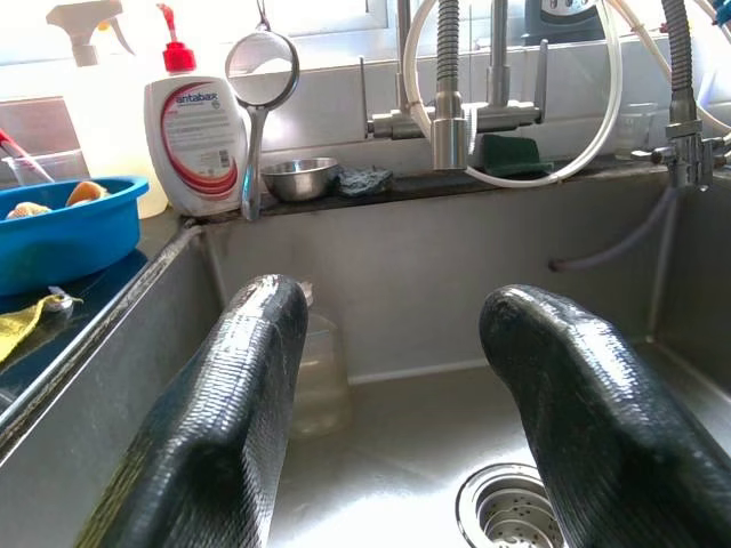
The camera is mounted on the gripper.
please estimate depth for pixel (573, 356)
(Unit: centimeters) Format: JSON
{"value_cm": 6.7}
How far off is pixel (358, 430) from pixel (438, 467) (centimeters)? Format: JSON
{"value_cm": 9.9}
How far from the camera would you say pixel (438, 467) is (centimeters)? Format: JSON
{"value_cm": 45.5}
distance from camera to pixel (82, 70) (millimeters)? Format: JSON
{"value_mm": 439}
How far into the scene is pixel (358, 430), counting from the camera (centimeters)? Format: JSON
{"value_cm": 50.8}
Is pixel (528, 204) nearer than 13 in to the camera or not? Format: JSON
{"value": false}
